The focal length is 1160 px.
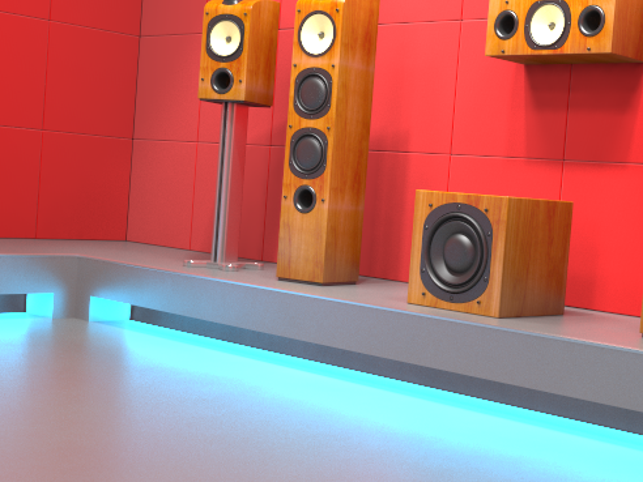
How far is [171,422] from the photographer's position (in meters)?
2.83

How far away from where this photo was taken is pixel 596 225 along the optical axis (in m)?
3.86

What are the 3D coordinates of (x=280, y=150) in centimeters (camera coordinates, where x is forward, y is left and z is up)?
(497, 17, 39)

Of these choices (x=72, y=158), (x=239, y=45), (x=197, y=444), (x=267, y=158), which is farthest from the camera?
(x=72, y=158)

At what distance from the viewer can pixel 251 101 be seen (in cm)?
441

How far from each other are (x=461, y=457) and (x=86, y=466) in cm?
85

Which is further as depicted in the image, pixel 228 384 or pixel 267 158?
pixel 267 158

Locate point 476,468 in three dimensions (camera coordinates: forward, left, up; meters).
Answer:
(2.57, -0.35, -0.51)

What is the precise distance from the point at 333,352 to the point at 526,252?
797mm

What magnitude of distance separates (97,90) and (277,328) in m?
2.22

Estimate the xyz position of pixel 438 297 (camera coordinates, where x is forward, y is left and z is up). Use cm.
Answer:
(355, -36, -17)

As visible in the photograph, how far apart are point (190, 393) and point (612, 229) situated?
1528mm

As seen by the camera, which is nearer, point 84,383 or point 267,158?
point 84,383

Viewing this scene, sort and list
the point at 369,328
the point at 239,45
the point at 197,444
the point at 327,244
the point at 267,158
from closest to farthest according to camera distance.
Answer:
the point at 197,444
the point at 369,328
the point at 327,244
the point at 239,45
the point at 267,158

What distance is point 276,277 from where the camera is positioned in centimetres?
426

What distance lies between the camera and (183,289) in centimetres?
415

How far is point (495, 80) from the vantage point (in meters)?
4.17

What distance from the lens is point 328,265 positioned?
4.05 meters

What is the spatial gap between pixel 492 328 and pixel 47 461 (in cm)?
132

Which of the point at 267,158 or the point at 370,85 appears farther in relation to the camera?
the point at 267,158

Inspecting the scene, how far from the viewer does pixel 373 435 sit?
2.84 m

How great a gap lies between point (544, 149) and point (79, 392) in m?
1.83

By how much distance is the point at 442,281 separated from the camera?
3.55 metres
